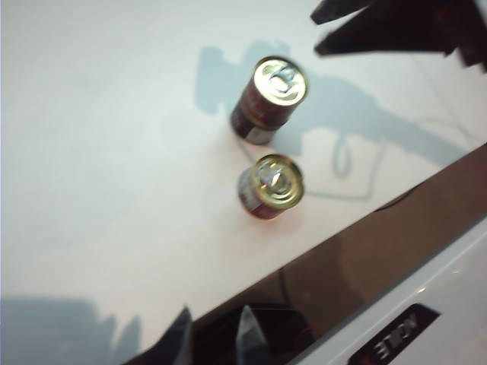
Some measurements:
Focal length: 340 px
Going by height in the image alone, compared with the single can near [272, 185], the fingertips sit lower.
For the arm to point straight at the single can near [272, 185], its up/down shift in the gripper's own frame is 72 mm down.
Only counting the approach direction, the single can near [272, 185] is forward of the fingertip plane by 205 mm.
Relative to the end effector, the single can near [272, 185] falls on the right.
